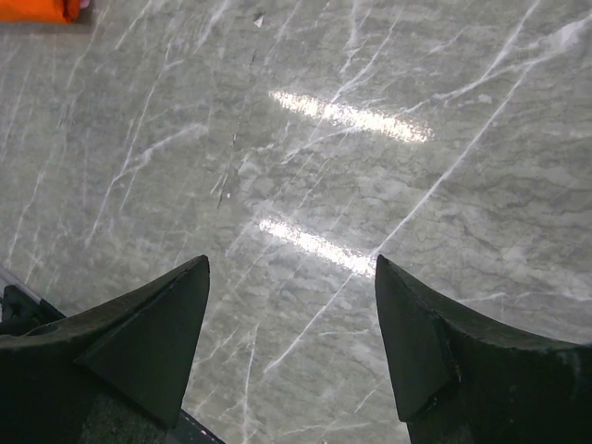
By how much does the camera's distance to pixel column 111, row 136 exceed its distance to pixel column 427, row 282?
a. 32 centimetres
b. 15 centimetres
b.

Determine whether pixel column 433, row 43 is located at a distance greater than 11 centimetres from the camera.
a. No
b. Yes
b.

How far away from the viewer does pixel column 331, row 331 sit?
a. 44 centimetres
b. 16 centimetres
c. 22 centimetres
d. 31 centimetres
d.

Find the distance between pixel column 26, row 228 and the camera.
a. 54 centimetres
b. 30 centimetres
a.

Next: pixel column 322, row 233 or pixel column 92, row 47, which is closer to the camera?
a. pixel column 92, row 47
b. pixel column 322, row 233
b.

Not the pixel distance, the real one: how far is pixel column 322, row 233 from pixel column 331, row 331?
a. 16 centimetres
b. 9 centimetres
b.

